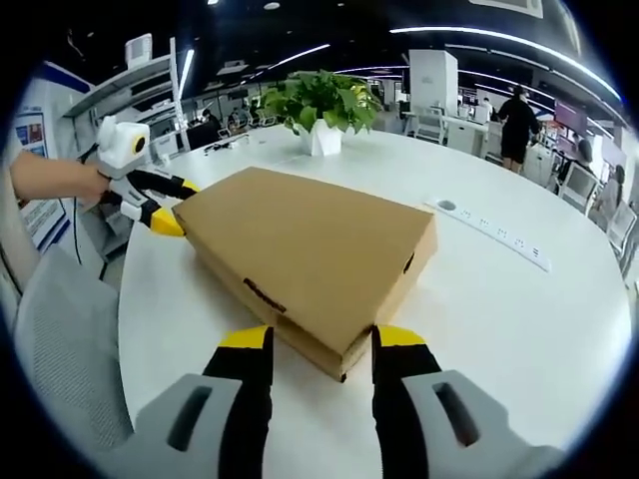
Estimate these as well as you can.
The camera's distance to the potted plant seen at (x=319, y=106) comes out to 0.528 meters.
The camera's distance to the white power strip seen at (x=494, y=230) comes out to 0.287 meters.
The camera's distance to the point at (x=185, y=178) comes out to 0.699 meters.
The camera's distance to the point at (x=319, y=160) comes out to 0.630 meters.
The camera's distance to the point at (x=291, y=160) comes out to 0.663 meters.
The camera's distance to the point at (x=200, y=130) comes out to 2.169 meters.
